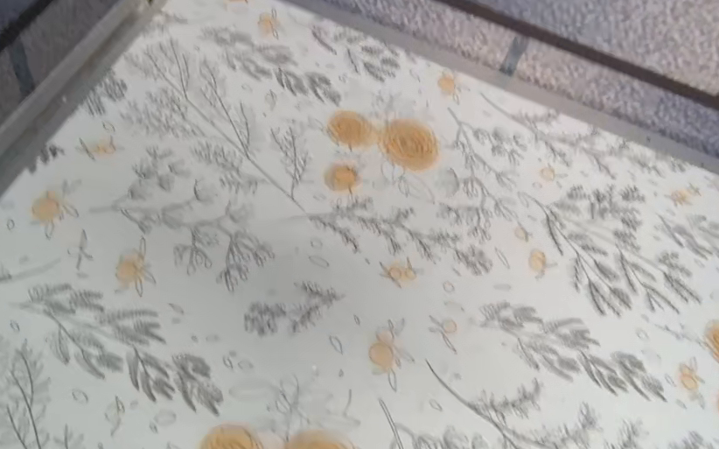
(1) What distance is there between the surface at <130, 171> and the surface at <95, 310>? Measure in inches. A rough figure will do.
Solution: That's roughly 3 in.
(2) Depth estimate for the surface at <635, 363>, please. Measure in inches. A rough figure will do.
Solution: It's about 13 in away.
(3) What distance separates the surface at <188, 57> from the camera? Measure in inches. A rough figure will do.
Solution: The depth is 15 in.
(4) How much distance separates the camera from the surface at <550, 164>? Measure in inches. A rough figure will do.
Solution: It's 16 in away.
